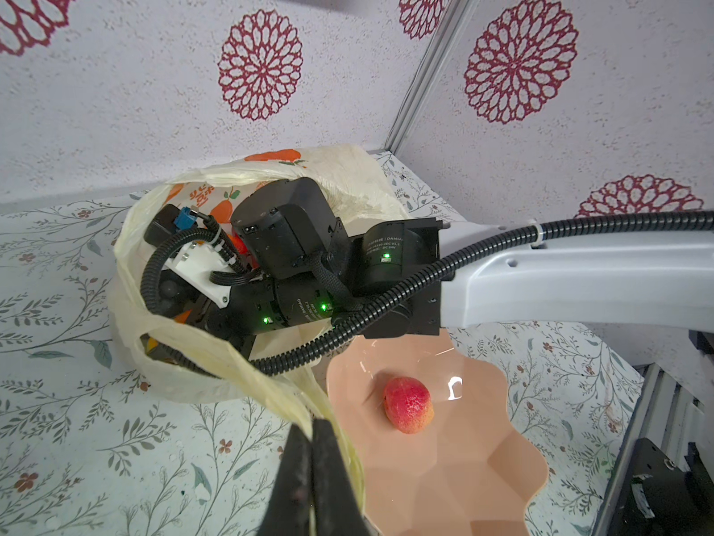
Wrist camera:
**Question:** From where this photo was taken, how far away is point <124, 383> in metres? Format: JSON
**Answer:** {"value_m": 0.291}

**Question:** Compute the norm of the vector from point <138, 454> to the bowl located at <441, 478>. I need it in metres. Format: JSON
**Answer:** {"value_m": 0.323}

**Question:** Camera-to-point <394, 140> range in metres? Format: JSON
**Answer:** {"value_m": 0.900}

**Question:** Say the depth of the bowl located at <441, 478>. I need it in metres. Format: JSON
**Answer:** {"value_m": 0.360}

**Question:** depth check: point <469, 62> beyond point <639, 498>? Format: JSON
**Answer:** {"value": true}

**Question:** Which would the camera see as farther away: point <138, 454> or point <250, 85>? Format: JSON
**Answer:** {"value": "point <250, 85>"}

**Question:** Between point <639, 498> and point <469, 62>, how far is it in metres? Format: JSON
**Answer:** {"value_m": 0.775}

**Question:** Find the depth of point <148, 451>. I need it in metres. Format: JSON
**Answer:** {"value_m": 0.269}

